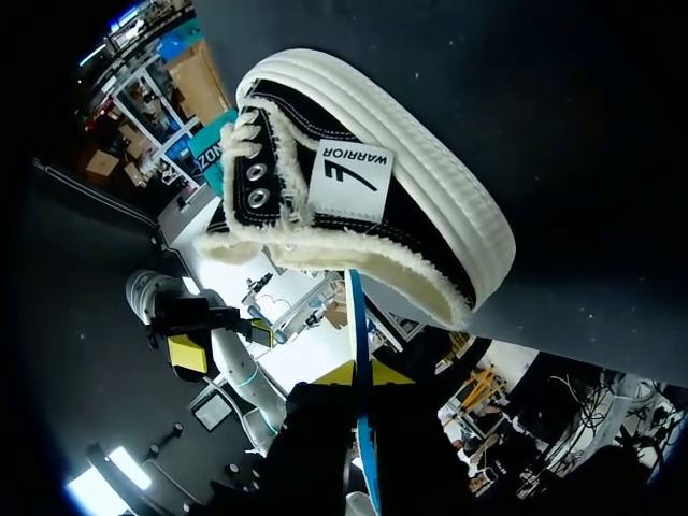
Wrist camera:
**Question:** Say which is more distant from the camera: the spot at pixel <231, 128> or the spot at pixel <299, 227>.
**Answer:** spot at pixel <231, 128>

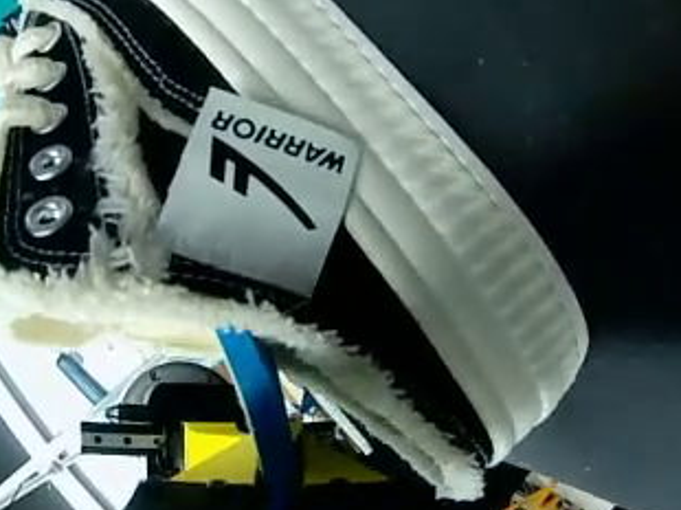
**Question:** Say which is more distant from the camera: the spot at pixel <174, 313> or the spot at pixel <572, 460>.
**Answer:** spot at pixel <572, 460>

